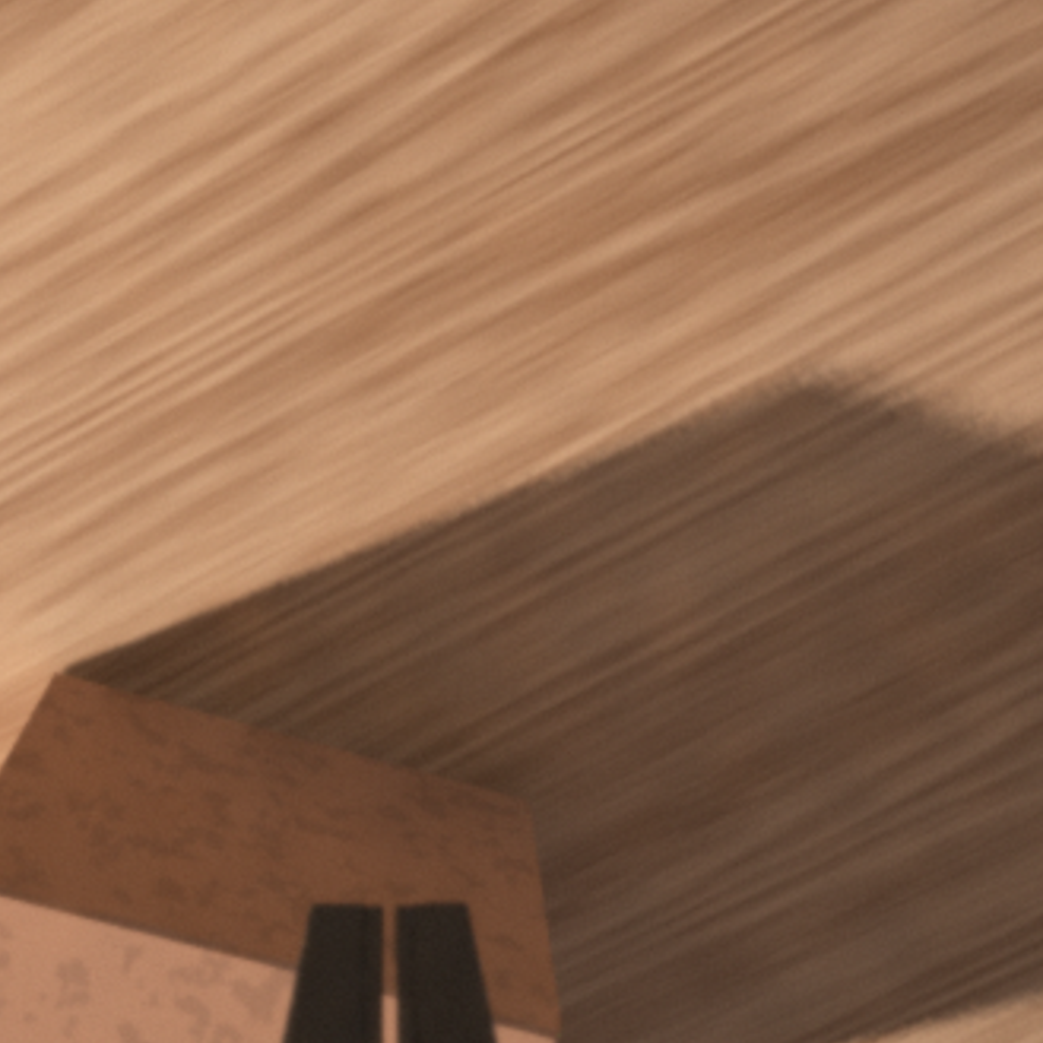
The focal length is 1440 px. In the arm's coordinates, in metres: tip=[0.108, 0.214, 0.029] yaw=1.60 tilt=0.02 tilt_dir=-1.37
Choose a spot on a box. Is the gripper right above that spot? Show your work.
Box: pixel (188, 920)
Going straight down, the gripper lands at: (402, 543)
Offset right in the picture ≈ -0.025 m
Offset up in the picture ≈ -0.029 m
Picture right, in the arm's axes = (cos(yaw), sin(yaw)) = (cos(1.60), sin(1.60)) = (-0.029, 1.000)
Picture up, in the arm's axes = (-sin(yaw), cos(yaw)) = (-1.000, -0.029)
Move = offset right × picture right + offset up × picture up = -0.025 × (-0.029, 1.000) + (-0.029) × (-1.000, -0.029) = (0.030, -0.024) m
Goal = tip + move = (0.108, 0.214) + (0.030, -0.024) = (0.138, 0.190) m
Length of the move = √(0.030² + (-0.024)²) = 0.038 m
Lined up (within 0.02 m)? 0.038 ≥ 0.02, so no
